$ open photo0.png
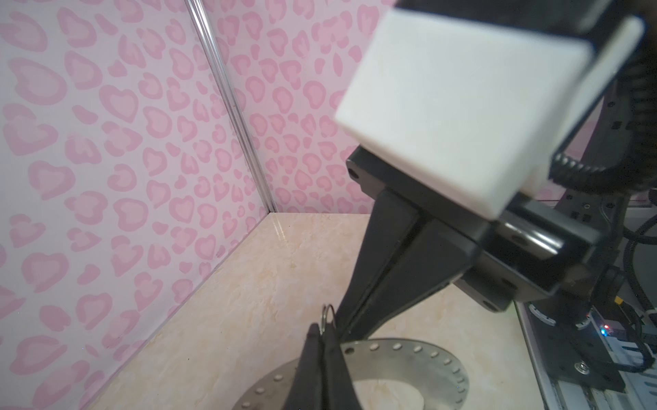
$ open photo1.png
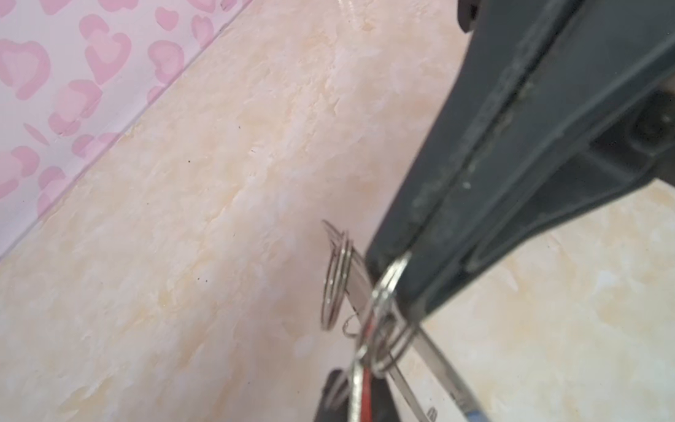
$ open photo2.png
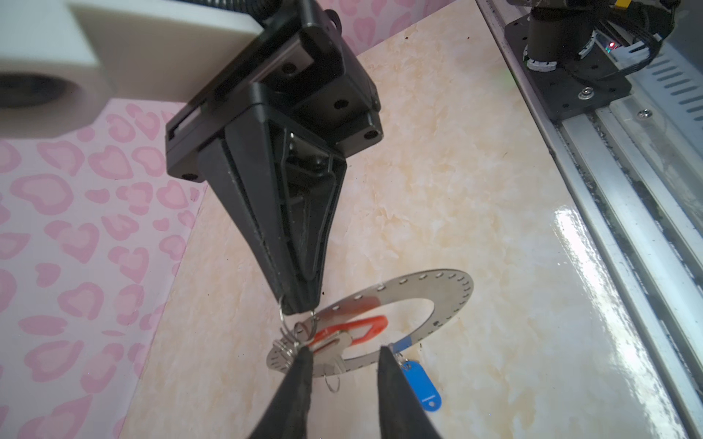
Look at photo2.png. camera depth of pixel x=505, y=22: 40 centimeters
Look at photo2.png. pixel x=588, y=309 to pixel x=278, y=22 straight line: 30 centimeters
